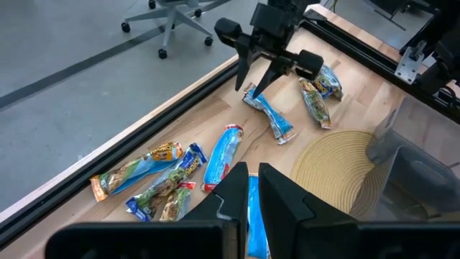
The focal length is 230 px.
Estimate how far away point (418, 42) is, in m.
0.712
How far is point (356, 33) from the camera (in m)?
0.710
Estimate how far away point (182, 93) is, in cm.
43.6
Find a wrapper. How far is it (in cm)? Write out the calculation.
Location: (224, 151)
Opposite edges: (207, 191), (235, 125)
Size in the image = √((235 − 207)² + (191 − 125)²) = 72 px
Real size ≈ 12.1 cm
Depth = focal length × real size / size in the image = 230 × 12.1 / 72 = 38.7 cm
